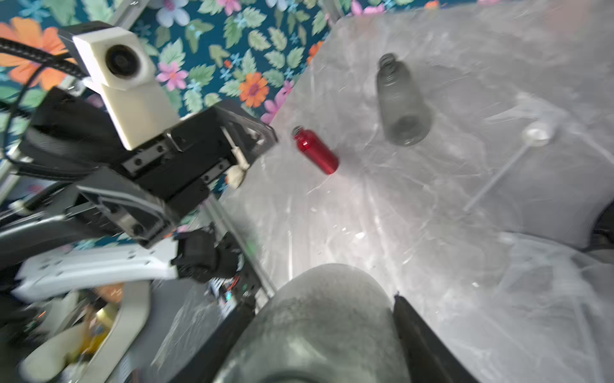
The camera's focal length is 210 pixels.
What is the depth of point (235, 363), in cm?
6.8
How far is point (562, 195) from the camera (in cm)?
27.1
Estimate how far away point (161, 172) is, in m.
0.192
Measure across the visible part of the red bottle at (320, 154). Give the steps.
True size ≈ 13.0 cm
Edge pixels: (294, 128), (336, 170)
Apparent size = √((336 − 294)² + (170 − 128)²) = 59 px
